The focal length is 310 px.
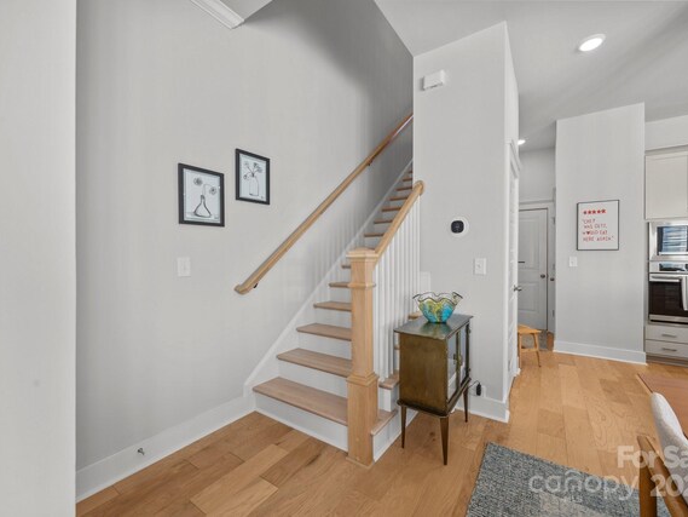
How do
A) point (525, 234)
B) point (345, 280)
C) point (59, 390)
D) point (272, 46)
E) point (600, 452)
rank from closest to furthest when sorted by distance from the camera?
point (59, 390) → point (600, 452) → point (272, 46) → point (345, 280) → point (525, 234)

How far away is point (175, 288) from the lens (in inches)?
78.2

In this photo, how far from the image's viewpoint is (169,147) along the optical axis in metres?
1.93

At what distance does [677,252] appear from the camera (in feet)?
10.6

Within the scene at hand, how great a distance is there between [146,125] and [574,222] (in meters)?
4.36

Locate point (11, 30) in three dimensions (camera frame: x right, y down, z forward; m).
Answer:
(-1.02, -0.70, 1.00)

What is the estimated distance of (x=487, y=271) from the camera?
7.52 ft

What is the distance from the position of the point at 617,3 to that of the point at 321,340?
3125 mm

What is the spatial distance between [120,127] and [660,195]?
496 centimetres

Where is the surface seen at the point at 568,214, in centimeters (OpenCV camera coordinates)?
(277, -53, 372)

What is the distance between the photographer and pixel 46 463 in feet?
3.49

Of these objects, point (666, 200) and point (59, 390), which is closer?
point (59, 390)

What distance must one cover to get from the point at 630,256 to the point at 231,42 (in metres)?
4.44

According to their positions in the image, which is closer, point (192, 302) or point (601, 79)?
point (192, 302)

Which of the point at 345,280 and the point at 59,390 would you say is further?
the point at 345,280

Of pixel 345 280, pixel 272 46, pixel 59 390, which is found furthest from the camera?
pixel 345 280

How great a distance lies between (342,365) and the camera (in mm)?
2301

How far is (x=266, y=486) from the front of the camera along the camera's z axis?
1.68 metres

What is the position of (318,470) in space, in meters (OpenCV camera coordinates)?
(-0.14, 1.20, 1.78)

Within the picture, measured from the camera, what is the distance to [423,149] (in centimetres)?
257

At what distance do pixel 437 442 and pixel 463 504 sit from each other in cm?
52

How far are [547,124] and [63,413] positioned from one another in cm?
498

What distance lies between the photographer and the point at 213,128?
2.14m
